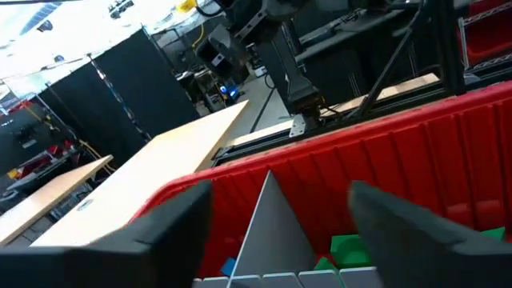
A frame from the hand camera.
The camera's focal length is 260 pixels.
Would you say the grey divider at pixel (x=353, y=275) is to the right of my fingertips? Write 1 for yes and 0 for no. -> 1
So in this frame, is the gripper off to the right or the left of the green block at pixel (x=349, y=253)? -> left
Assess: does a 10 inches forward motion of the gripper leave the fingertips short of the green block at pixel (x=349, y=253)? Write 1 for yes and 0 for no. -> 0
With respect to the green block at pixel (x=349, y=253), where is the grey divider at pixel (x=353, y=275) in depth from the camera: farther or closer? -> closer
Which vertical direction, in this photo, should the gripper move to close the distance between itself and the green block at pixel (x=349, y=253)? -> down
